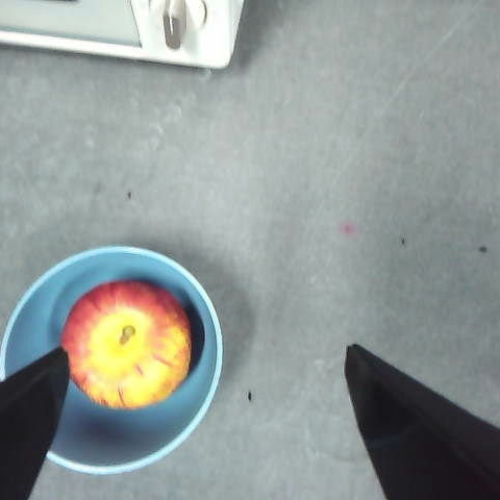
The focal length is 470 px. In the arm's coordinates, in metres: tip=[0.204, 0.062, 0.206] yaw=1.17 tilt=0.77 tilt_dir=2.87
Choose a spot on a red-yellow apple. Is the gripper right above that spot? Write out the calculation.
Red-yellow apple: at (126, 344)
Where the gripper would land: (240, 411)
Gap right in the picture ≈ -0.056 m
Gap up in the picture ≈ 0.027 m
Picture right, in the arm's axes = (cos(yaw), sin(yaw)) = (cos(1.17), sin(1.17)) = (0.390, 0.921)
Picture up, in the arm's axes = (-sin(yaw), cos(yaw)) = (-0.921, 0.390)
Move = gap right × picture right + gap up × picture up = -0.056 × (0.390, 0.921) + 0.027 × (-0.921, 0.390) = (-0.047, -0.041) m
Goal = tip + move = (0.204, 0.062) + (-0.047, -0.041) = (0.157, 0.021) m
Length of the move = √((-0.047)² + (-0.041)²) = 0.062 m
Lined up (within 0.02 m)? 0.062 ≥ 0.02, so no
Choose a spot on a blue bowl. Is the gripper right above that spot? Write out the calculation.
Blue bowl: at (32, 324)
Where the gripper would land: (240, 411)
Gap right in the picture ≈ -0.117 m
Gap up in the picture ≈ 0.042 m
Picture right, in the arm's axes = (cos(yaw), sin(yaw)) = (cos(1.17), sin(1.17)) = (0.390, 0.921)
Picture up, in the arm's axes = (-sin(yaw), cos(yaw)) = (-0.921, 0.390)
Move = gap right × picture right + gap up × picture up = -0.117 × (0.390, 0.921) + 0.042 × (-0.921, 0.390) = (-0.084, -0.091) m
Goal = tip + move = (0.204, 0.062) + (-0.084, -0.091) = (0.120, -0.029) m
Length of the move = √((-0.084)² + (-0.091)²) = 0.124 m
Lined up (within 0.02 m)? 0.124 ≥ 0.02, so no
